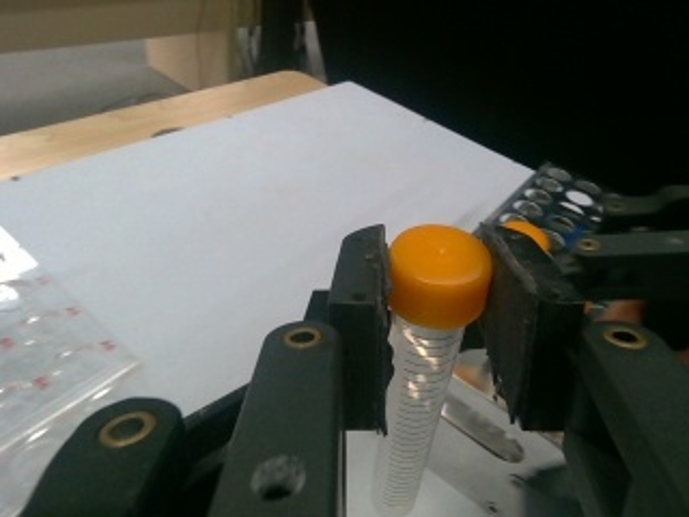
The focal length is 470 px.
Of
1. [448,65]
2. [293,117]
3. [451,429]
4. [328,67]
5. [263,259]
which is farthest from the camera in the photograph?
[328,67]

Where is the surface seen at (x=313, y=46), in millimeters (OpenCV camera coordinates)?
(-98, -688, 1527)

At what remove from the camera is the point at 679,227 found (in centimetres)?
14.2

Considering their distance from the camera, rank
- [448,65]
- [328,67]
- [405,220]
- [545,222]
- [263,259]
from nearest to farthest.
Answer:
[545,222] < [263,259] < [405,220] < [448,65] < [328,67]

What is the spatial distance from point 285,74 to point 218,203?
0.34 m

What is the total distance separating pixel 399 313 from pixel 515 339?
0.081 feet

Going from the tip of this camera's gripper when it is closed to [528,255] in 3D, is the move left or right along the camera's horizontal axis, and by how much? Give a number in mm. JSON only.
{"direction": "right", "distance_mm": 17}

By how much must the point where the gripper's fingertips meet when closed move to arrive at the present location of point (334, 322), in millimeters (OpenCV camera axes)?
(-21, 3, -37)

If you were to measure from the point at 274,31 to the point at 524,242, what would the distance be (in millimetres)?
1529

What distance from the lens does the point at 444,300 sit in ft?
0.30

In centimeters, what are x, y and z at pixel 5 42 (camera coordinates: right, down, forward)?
(-89.2, -57.3, 131.1)

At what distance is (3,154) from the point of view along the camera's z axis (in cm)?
42.9

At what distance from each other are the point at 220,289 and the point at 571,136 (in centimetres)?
92.0

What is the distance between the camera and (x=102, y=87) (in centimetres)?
196.8

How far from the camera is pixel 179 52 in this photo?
187.2 centimetres

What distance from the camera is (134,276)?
314 mm

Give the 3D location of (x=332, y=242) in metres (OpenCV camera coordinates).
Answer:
(-0.008, -0.013, 0.367)

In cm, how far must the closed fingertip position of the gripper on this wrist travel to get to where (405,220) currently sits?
29.4

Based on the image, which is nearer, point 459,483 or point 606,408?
point 606,408

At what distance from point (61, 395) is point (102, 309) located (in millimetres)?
126

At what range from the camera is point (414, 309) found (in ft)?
0.31

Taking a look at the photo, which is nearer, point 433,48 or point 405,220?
point 405,220

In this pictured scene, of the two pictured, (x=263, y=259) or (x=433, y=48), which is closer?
(x=263, y=259)

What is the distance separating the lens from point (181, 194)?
38.6cm

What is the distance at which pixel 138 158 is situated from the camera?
41.7cm

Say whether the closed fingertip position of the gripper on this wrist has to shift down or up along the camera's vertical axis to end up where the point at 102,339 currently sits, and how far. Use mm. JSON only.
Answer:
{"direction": "down", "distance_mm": 25}

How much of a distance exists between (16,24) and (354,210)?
1382 mm
